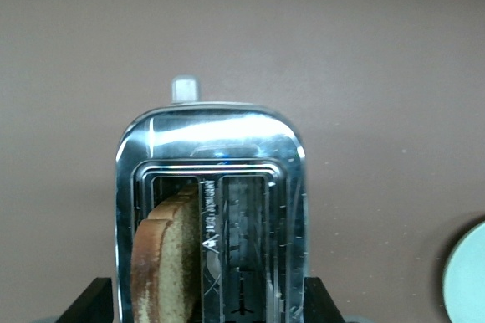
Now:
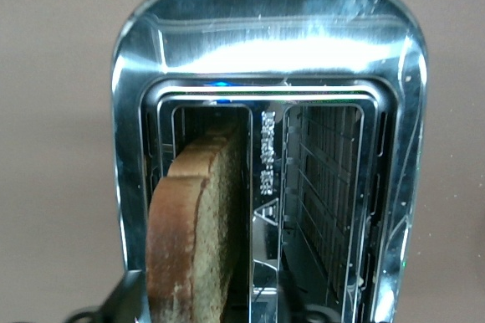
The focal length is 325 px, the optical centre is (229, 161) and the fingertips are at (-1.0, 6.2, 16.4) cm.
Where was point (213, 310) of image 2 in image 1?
[176, 313]
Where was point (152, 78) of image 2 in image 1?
[141, 160]
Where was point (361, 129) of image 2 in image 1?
[266, 190]
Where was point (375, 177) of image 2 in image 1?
[280, 221]
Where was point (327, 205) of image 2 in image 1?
[256, 243]
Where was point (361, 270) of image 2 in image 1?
[278, 286]
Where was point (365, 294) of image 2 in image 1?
[283, 304]
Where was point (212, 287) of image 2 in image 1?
[175, 296]
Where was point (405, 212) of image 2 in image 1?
[301, 243]
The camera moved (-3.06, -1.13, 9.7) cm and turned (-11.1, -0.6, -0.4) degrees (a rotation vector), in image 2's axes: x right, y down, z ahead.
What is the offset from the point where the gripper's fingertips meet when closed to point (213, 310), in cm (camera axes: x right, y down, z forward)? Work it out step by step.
In image 1: (176, 313)
Lens distortion: small
With the camera's turn undone = (176, 313) rotated by (11.1, 0.6, 0.4) degrees = (182, 241)
Shift in y = 241 - 310 = -69 px
Pixels from centre = 241 - 161 = 80 px
Depth = (focal length * move down - pixels from centre * move ahead) / shift = (325 * (-1.13) - 80 * 9.7) / (-69) = (-367.25 - 776) / (-69) = -1143.25 / (-69) = 16.6 cm
Right of the camera = (x - centre x) * depth / focal length = (213 - 229) * 16.6 / 325 = -0.8 cm
Down from the camera = (y - centre y) * depth / focal length = (310 - 161) * 16.6 / 325 = 7.6 cm
From the fingertips = (right, down, depth) - fingertips = (-0.8, 7.6, 16.6) - (-1.0, 6.2, 16.4) = (0.2, 1.4, 0.2) cm
Is that point where the fingertips would close? maybe
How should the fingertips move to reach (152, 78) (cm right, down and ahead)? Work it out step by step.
In image 1: (141, 160)
Lens distortion: small
With the camera's turn undone = (141, 160) rotated by (11.1, 0.6, 0.4) degrees = (143, 96)
Shift in y = 96 - 78 = 18 px
Pixels from centre = 96 - 161 = -65 px
Depth = (focal length * move down - pixels from centre * move ahead) / shift = (325 * (-1.13) - (-65) * 9.7) / 18 = (-367.25 - (-630.5)) / 18 = 263.25 / 18 = 14.6 cm
Right of the camera = (x - centre x) * depth / focal length = (152 - 229) * 14.6 / 325 = -3.5 cm
Down from the camera = (y - centre y) * depth / focal length = (78 - 161) * 14.6 / 325 = -3.7 cm
From the fingertips = (right, down, depth) - fingertips = (-3.5, -3.7, 14.6) - (-1.0, 6.2, 16.4) = (-2.5, -9.9, -1.8) cm
Is that point where the fingertips would close? no
